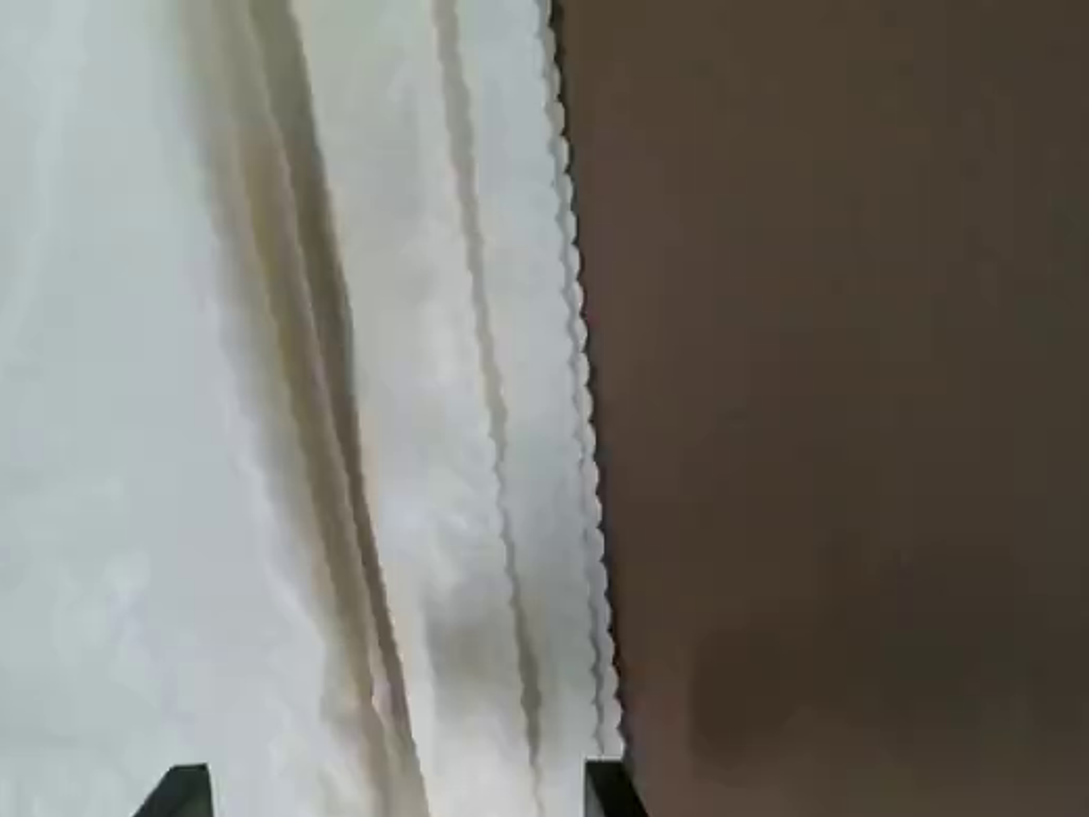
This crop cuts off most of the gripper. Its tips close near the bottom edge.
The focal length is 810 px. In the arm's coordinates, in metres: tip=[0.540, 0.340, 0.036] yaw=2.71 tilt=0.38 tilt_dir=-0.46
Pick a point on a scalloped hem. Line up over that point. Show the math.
Scalloped hem: at (582, 412)
Spot straight below the gripper: (460, 725)
Offset right in the image ≈ 0.027 m
Offset up in the image ≈ 0.071 m
Image right, in the arm's axes = (cos(yaw), sin(yaw)) = (cos(2.71), sin(2.71)) = (-0.908, 0.418)
Image up, in the arm's axes = (-sin(yaw), cos(yaw)) = (-0.418, -0.908)
Move = offset right × image right + offset up × image up = 0.027 × (-0.908, 0.418) + 0.071 × (-0.418, -0.908) = (-0.054, -0.053) m
Goal = tip + move = (0.540, 0.340) + (-0.054, -0.053) = (0.486, 0.287) m
Distance to move = √((-0.054)² + (-0.053)²) = 0.076 m
Already lined up (within 0.02 m)? 0.076 ≥ 0.02, so no
